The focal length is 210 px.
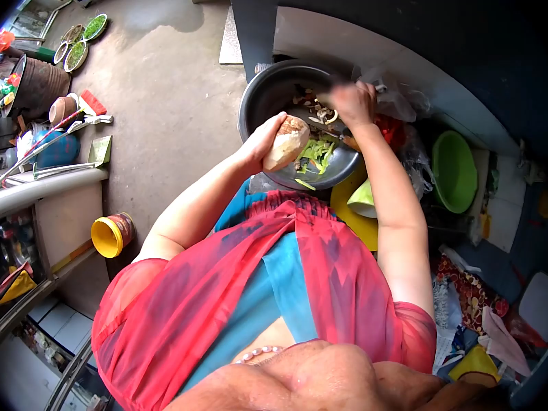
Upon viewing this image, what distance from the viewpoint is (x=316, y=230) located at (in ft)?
0.93

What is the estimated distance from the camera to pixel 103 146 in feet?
4.22

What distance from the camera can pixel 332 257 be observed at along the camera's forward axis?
0.24 meters

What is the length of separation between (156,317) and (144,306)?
19 millimetres

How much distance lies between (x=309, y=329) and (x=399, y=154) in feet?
2.26

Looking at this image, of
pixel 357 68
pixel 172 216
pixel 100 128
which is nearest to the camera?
pixel 172 216

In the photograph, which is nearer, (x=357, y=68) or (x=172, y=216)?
(x=172, y=216)

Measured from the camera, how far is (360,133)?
36.7cm

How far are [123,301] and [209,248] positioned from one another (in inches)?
4.80

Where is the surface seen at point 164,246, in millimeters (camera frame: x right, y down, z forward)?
(-172, 64, 298)

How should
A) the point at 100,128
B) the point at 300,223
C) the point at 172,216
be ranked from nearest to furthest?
1. the point at 300,223
2. the point at 172,216
3. the point at 100,128

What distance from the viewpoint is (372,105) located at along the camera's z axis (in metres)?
0.36

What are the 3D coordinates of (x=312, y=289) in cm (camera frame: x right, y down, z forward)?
(4.2, 9.1, 21.4)

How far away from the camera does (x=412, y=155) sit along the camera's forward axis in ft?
2.08

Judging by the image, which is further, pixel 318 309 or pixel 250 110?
pixel 250 110

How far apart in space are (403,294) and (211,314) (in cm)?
21.7

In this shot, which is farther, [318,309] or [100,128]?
[100,128]

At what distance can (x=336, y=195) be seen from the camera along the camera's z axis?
68.8 centimetres

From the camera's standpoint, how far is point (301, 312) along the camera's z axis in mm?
198

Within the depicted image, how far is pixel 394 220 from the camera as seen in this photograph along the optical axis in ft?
1.02

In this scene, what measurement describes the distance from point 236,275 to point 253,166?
21.0cm

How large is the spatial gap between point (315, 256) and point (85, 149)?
2.12 meters

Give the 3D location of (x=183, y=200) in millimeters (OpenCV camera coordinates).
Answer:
(-156, -10, 342)
